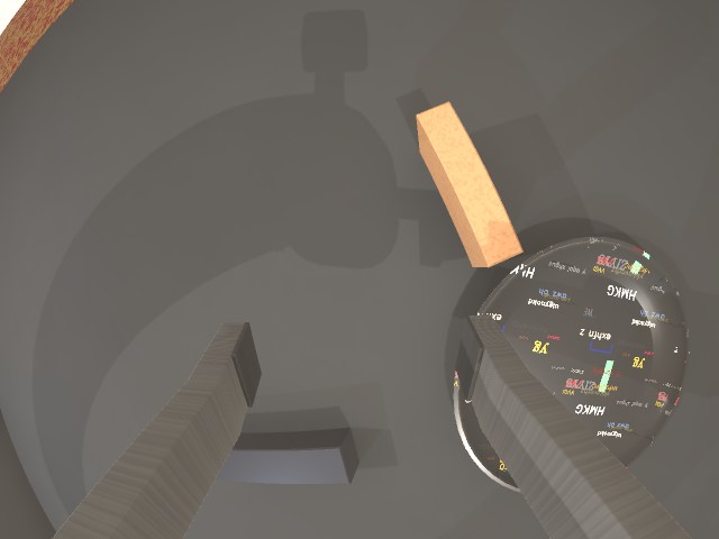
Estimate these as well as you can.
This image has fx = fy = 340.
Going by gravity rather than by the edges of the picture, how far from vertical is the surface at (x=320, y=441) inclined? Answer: 0 degrees.
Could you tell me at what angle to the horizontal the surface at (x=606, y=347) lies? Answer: 0 degrees.
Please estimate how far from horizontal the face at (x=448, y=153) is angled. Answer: 0 degrees.
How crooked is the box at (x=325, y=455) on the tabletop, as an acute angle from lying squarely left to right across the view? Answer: 13 degrees.
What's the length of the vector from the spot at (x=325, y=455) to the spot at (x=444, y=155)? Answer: 0.153 m.
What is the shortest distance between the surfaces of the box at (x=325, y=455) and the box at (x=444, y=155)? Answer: 0.111 m.
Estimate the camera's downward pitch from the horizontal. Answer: 79 degrees.
